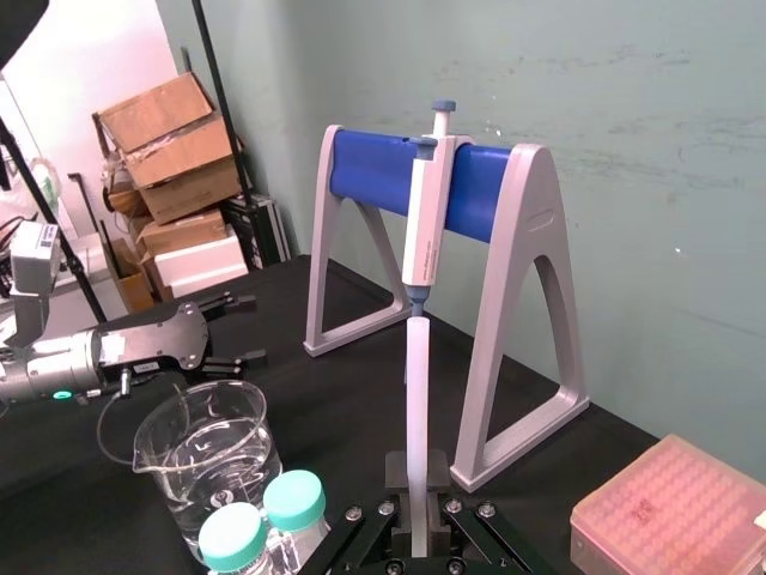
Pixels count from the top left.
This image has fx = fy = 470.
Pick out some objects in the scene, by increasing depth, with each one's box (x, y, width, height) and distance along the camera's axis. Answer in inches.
- glass bottle: [199, 502, 86, 73], 9.6 in
- glass bottle: [263, 470, 66, 103], 10.3 in
- pink pipette tip box: [571, 436, 195, 139], 12.0 in
- blue pipette stand: [304, 126, 285, 366], 12.7 in
- glass beaker: [133, 380, 149, 182], 14.5 in
- black tripod: [0, 117, 107, 206], 38.1 in
- cardboard box: [98, 73, 115, 80], 62.6 in
- cardboard box: [123, 116, 108, 73], 64.6 in
- cardboard box: [138, 210, 88, 45], 66.3 in
- white box: [154, 226, 91, 60], 66.8 in
- white box: [170, 262, 78, 36], 68.3 in
- cardboard box: [141, 157, 100, 67], 68.6 in
- cardboard box: [108, 238, 46, 75], 80.6 in

